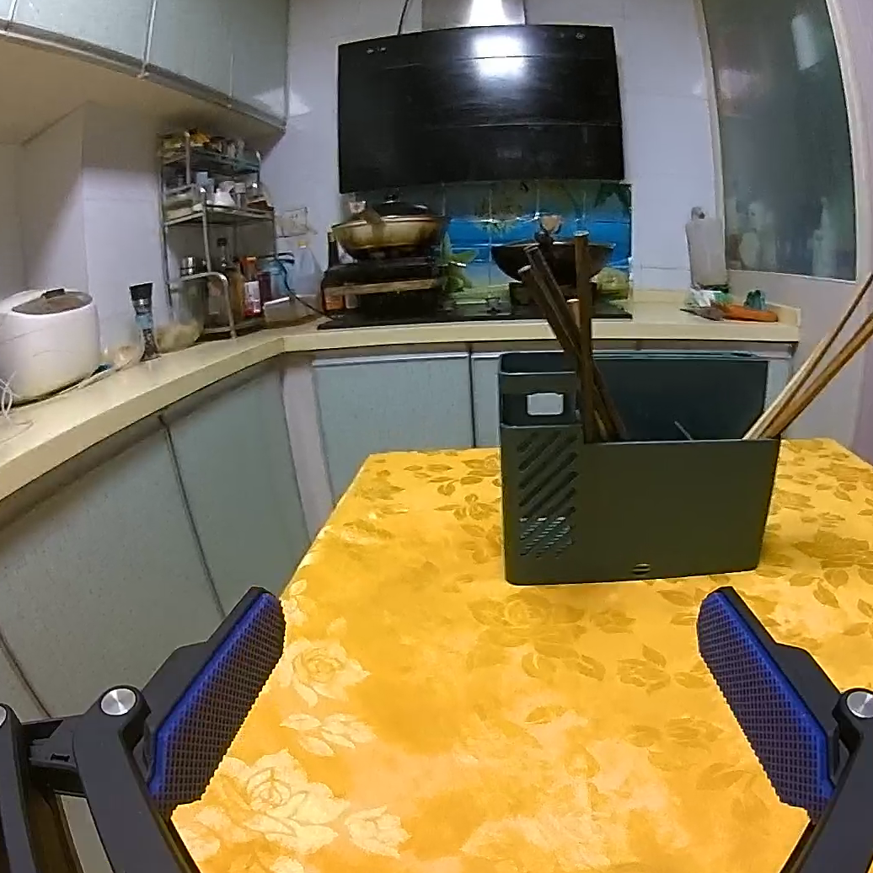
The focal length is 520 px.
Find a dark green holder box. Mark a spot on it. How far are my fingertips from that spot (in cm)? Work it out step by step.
Where the fingertips would meet: at (486, 587), depth ≈ 13.1 cm
Dark green holder box: at (658, 502), depth ≈ 35.9 cm
Ahead = object depth − fingertip depth = 35.9 − 13.1 = 22.8 cm
Right of the fingertips ≈ 12.3 cm
Down from the fingertips ≈ 0.2 cm
Straight-line distance = √(ahead² + right² + down²) = √(22.8² + 12.3² + 0.2²) = 25.9 cm
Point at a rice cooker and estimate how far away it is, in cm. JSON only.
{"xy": [50, 350], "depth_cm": 70.0}
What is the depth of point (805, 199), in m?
0.91
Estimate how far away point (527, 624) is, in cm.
34.3
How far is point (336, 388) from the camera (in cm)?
115.2
